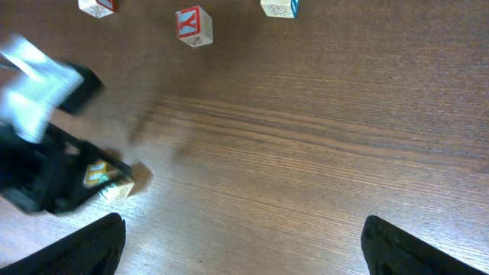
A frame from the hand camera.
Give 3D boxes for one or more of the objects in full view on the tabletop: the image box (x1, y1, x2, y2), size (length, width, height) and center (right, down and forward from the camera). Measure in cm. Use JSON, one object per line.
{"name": "wooden alphabet block", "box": [176, 6, 213, 47], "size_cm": [3.5, 3.4, 3.1], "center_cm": [-5.5, -12.6, 28.7]}

